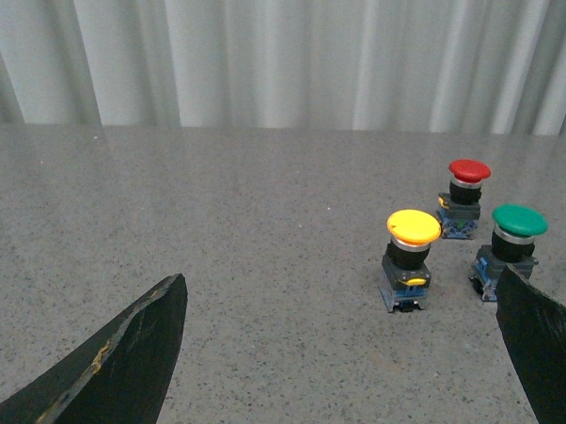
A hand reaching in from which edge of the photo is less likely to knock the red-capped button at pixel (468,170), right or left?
left
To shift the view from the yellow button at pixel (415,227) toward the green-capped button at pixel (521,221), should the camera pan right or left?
right
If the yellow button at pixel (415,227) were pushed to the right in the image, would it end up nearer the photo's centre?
no
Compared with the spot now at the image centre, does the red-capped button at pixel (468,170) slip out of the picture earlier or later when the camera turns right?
later
